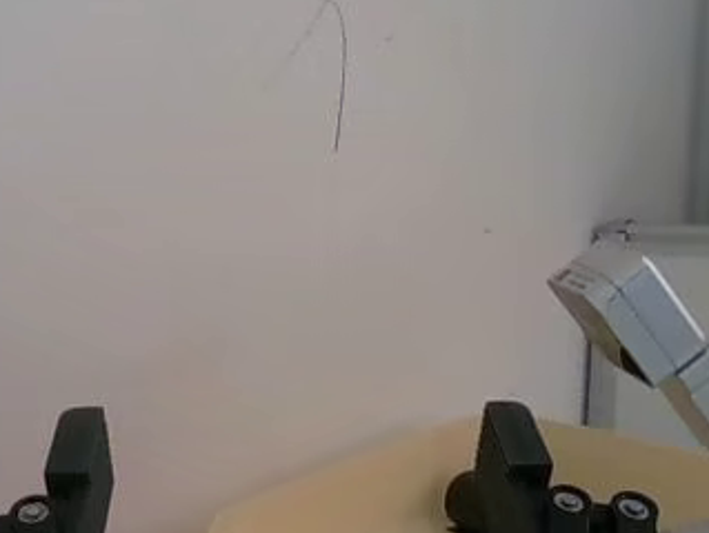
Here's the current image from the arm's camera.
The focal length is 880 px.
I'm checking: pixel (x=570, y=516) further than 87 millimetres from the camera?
yes

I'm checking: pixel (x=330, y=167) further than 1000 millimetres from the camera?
no

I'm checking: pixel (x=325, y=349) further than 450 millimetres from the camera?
yes

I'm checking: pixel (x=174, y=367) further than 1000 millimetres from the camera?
no

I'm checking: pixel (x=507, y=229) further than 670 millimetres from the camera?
yes

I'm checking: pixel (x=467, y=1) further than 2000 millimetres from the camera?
no

